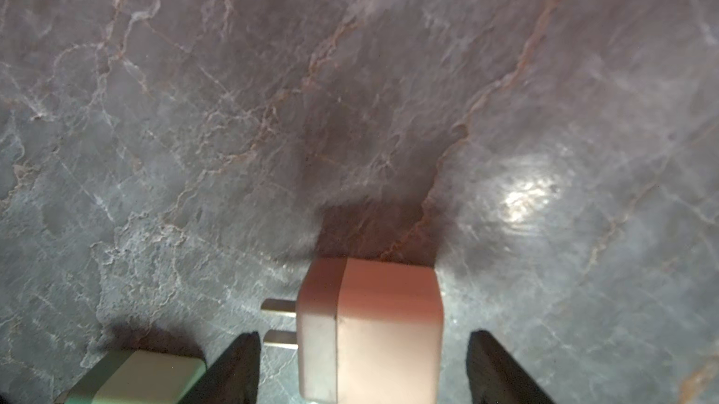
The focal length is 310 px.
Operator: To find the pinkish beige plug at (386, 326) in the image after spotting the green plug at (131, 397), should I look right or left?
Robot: right
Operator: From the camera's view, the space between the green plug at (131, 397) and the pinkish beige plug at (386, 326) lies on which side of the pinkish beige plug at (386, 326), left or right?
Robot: left
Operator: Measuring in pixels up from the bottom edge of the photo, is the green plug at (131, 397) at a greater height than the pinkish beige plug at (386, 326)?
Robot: no
